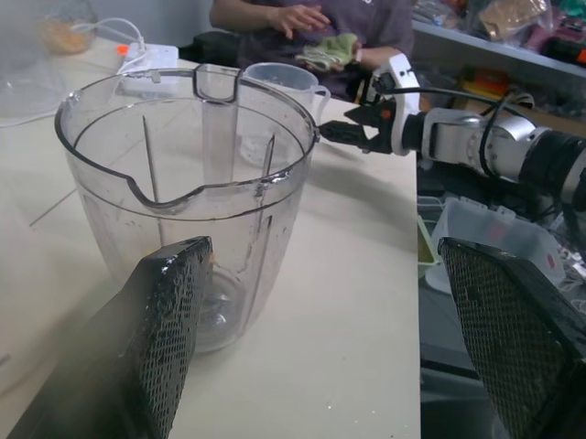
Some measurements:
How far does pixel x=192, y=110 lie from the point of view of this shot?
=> about 23.2 cm
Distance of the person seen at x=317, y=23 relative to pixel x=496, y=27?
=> about 79.5 cm
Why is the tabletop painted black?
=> It isn't black; the tabletop is a pale off-white.
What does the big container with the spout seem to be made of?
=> It seems to be made of clear plastic.
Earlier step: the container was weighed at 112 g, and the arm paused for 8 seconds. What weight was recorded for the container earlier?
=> 112 g
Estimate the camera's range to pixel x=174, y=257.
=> about 7.4 cm
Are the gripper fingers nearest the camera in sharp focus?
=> No, the nearest parts of the fingers look somewhat soft and blurry.
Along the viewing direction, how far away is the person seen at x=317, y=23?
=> about 89.6 cm
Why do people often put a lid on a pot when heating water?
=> A lid keeps heat and steam in, so the water boils sooner.
